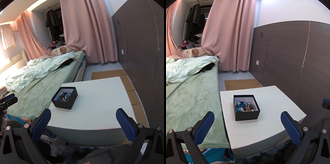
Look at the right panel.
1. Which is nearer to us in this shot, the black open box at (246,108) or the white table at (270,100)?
the black open box
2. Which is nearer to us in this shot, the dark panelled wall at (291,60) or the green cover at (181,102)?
the green cover
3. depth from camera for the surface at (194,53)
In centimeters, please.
around 146.6 centimeters
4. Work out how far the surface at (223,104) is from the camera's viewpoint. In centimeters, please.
around 40.1 centimeters
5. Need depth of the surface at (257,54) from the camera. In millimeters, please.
around 1654 millimeters
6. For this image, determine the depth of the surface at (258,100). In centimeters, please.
around 46.6 centimeters
